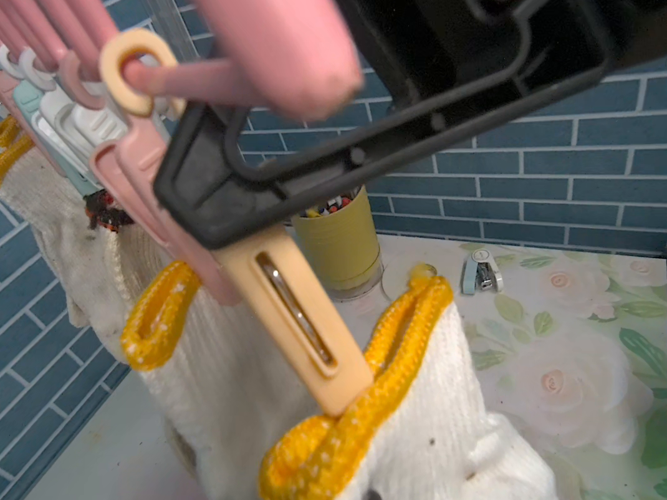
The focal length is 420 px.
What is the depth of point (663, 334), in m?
0.47
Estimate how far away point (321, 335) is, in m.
0.08
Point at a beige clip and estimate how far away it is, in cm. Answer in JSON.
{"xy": [265, 266], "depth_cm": 7.9}
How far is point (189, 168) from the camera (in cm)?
6.8
